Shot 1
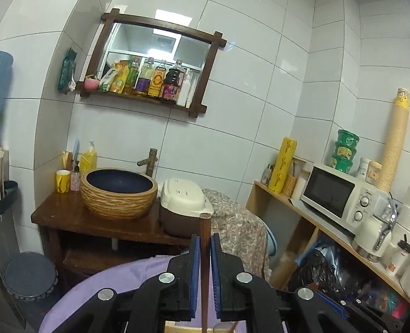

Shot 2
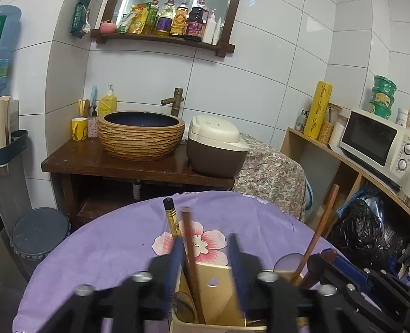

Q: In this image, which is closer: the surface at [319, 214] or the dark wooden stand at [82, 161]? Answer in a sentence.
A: The dark wooden stand at [82, 161] is closer to the camera.
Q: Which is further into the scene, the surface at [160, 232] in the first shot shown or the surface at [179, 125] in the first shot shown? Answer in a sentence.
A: The surface at [179, 125] in the first shot shown is deeper.
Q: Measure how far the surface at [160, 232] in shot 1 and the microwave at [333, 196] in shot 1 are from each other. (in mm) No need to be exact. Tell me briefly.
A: Roughly 874 millimeters in a straight line.
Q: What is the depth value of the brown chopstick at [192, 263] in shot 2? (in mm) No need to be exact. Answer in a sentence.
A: The depth is 166 millimeters.
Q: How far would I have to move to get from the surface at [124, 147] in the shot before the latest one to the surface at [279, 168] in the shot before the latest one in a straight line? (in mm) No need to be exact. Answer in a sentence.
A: They're about 961 millimeters apart.
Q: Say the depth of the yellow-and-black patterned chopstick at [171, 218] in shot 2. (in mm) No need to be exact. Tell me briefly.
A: Somewhere near 156 millimeters.
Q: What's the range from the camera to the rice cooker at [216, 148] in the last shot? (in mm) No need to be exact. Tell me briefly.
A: 667 millimeters from the camera.
